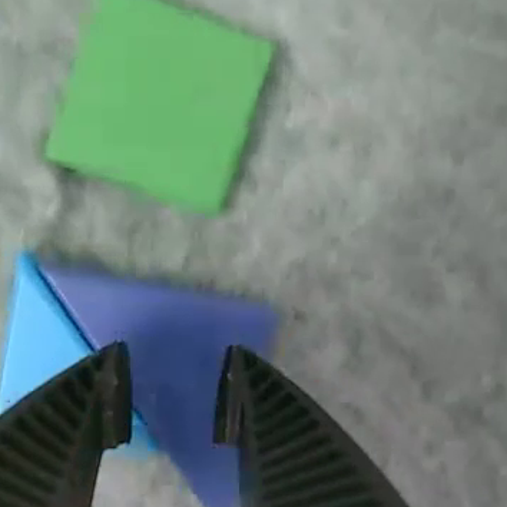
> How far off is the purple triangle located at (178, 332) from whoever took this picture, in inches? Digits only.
5.2
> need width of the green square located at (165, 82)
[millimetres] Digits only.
37
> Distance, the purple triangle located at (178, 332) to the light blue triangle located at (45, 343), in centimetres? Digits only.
2.7
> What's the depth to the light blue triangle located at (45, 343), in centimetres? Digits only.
13.0
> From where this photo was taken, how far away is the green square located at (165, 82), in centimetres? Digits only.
13.1
